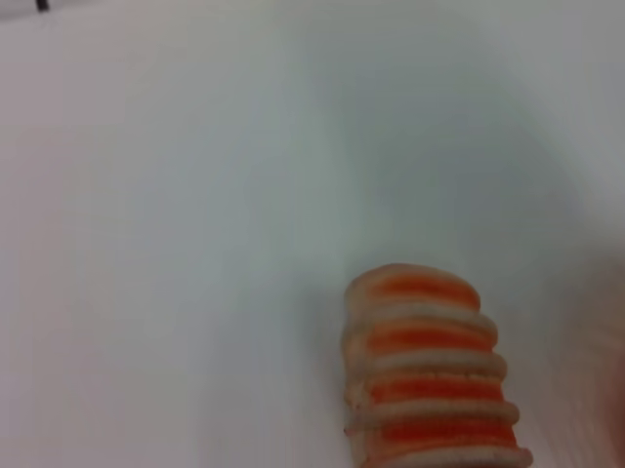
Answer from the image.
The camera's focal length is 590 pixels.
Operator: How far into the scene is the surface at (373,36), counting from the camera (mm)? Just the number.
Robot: 324
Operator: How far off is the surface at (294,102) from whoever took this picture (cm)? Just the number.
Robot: 29.9
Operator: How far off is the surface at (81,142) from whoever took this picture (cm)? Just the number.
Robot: 27.2
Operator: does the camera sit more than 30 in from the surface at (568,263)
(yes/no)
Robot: no
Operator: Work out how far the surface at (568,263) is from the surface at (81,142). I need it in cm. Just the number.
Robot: 23.5
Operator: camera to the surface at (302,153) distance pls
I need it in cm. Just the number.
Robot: 28.8
